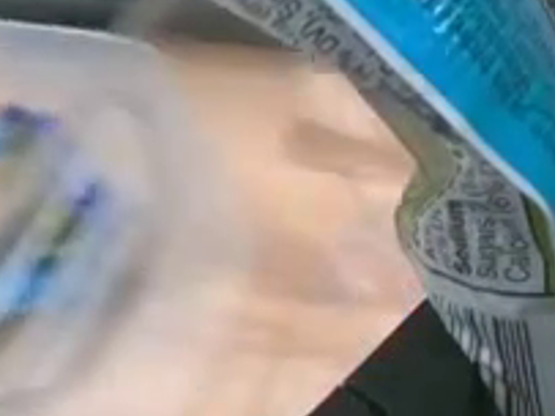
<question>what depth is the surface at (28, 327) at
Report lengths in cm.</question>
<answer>33 centimeters</answer>
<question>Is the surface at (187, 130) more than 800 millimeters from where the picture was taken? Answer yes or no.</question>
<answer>No</answer>
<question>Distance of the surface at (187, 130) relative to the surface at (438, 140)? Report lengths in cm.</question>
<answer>28 centimeters</answer>
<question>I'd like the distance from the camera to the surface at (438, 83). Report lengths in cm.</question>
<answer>7 centimeters</answer>
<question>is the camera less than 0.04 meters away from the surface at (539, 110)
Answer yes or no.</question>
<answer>No</answer>
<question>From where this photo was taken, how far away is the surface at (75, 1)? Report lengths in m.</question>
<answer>0.40 meters</answer>
